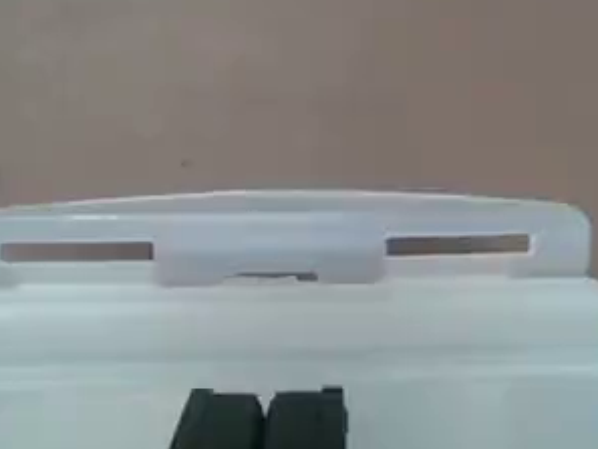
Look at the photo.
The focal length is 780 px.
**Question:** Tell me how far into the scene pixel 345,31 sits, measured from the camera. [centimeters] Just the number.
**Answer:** 30.7

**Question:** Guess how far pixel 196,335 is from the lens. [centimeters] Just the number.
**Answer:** 19.4

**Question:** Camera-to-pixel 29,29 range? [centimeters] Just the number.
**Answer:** 29.8

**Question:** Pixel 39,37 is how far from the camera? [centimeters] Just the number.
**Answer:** 29.9

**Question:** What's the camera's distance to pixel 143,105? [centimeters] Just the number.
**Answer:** 30.4

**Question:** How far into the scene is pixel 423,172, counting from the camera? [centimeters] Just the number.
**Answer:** 31.4

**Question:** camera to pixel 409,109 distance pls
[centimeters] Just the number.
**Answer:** 31.2

